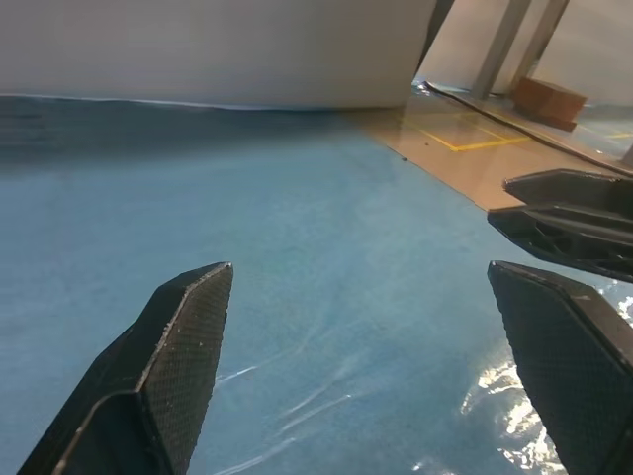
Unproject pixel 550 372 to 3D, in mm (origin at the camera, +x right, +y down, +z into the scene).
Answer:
(47, 27, 78)

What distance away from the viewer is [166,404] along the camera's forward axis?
0.215 ft

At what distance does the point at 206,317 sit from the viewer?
8.5 cm

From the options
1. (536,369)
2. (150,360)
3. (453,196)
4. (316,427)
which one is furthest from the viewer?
(453,196)

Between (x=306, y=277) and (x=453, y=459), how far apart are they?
130mm

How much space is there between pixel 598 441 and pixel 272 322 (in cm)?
17.1

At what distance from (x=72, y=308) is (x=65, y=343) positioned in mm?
23

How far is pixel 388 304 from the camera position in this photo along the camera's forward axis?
0.827 ft

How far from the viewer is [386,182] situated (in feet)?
1.330

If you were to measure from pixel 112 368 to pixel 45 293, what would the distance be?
179mm

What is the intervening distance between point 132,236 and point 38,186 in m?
0.091

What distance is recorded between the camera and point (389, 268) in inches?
11.09

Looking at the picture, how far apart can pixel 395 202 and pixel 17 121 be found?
360mm

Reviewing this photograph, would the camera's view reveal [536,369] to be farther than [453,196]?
No

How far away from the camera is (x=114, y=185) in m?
0.300

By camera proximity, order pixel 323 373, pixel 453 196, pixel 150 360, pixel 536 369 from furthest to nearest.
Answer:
pixel 453 196, pixel 323 373, pixel 536 369, pixel 150 360

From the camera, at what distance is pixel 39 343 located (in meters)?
0.179

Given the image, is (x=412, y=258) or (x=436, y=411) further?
(x=412, y=258)

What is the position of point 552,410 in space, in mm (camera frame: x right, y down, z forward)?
(48, 34, 77)

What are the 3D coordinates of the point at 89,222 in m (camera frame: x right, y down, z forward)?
(-0.151, -0.013, 0.258)

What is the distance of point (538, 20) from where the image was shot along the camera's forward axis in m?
0.839

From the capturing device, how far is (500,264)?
0.330 feet

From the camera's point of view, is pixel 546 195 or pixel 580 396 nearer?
pixel 580 396
